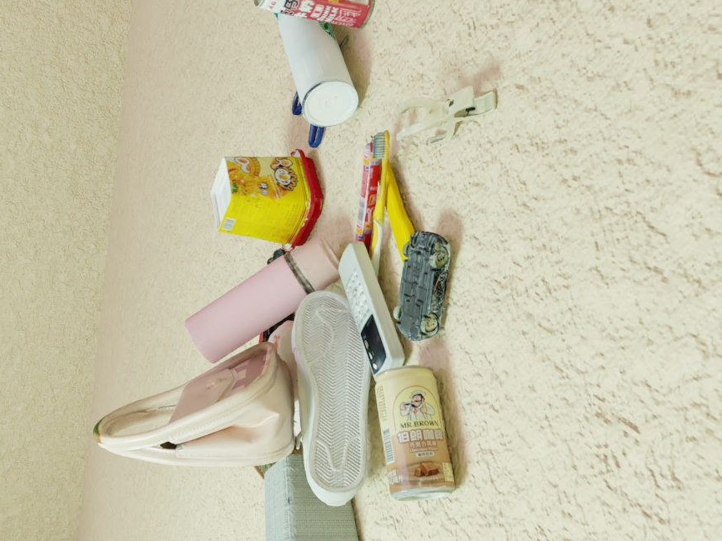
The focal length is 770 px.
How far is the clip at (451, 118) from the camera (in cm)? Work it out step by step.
Edge pixels: (398, 131), (494, 109)
Actual size parallel to the image plane ≈ 9.1 cm
Apparent size = √((494 − 398)² + (131 − 109)²) = 98 px
Depth = focal length × actual size ÷ apparent size = 770 × 9.1 ÷ 98 = 71.5 cm
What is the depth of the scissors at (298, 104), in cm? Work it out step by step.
Edge pixels: (335, 30), (307, 141)
Actual size parallel to the image plane ≈ 15.1 cm
Apparent size = √((335 − 307)² + (141 − 30)²) = 114 px
Depth = focal length × actual size ÷ apparent size = 770 × 15.1 ÷ 114 = 102.0 cm
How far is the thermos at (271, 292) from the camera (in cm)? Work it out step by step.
Edge pixels: (193, 344), (334, 251)
Actual size parallel to the image plane ≈ 20.5 cm
Apparent size = √((334 − 193)² + (344 − 251)²) = 169 px
Depth = focal length × actual size ÷ apparent size = 770 × 20.5 ÷ 169 = 93.4 cm
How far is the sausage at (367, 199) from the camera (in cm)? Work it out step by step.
Edge pixels: (376, 135), (364, 245)
Actual size parallel to the image plane ≈ 12.0 cm
Apparent size = √((376 − 364)² + (245 − 135)²) = 111 px
Depth = focal length × actual size ÷ apparent size = 770 × 12.0 ÷ 111 = 83.2 cm
